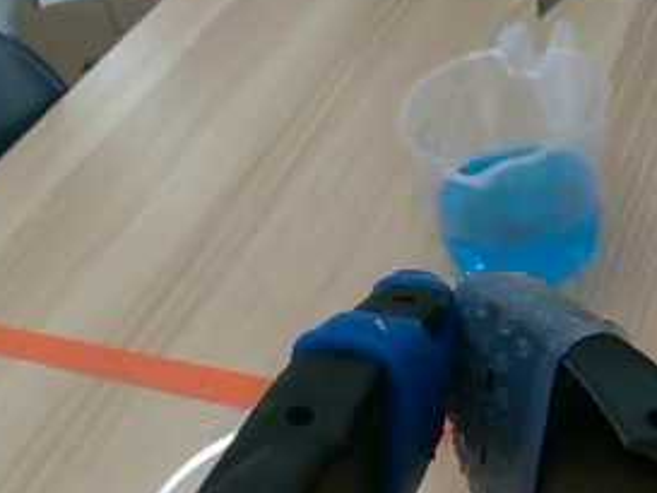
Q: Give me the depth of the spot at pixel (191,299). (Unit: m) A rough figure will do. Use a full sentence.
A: The spot at pixel (191,299) appears at a camera distance of 0.51 meters.
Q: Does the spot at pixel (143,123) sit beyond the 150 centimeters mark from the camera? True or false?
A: False.
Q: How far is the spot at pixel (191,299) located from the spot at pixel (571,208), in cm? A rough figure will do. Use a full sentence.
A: The actual distance between the spot at pixel (191,299) and the spot at pixel (571,208) is close to 21 centimeters.
